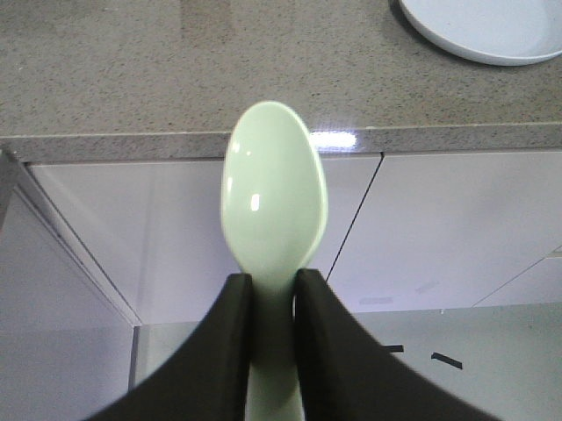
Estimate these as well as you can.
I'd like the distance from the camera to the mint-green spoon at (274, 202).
12.6 centimetres.
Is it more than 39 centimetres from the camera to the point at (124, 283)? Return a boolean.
True
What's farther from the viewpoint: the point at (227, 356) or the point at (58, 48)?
The point at (58, 48).
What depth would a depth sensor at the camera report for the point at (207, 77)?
46.9 centimetres.
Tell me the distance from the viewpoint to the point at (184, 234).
63.4 centimetres.
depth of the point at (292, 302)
11.5 centimetres.
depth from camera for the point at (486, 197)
59.5 centimetres.
